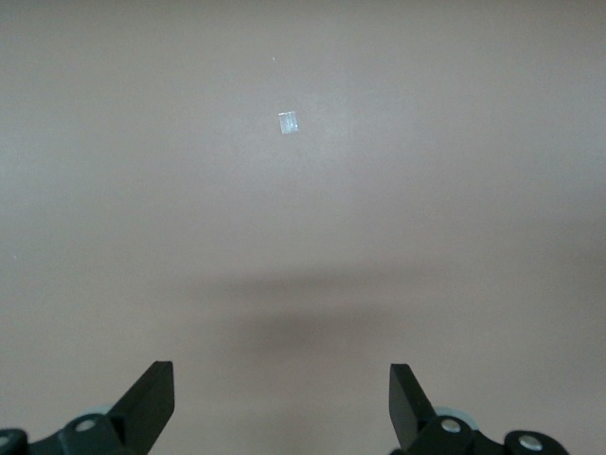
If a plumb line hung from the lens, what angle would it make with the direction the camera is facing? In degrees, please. 6 deg.
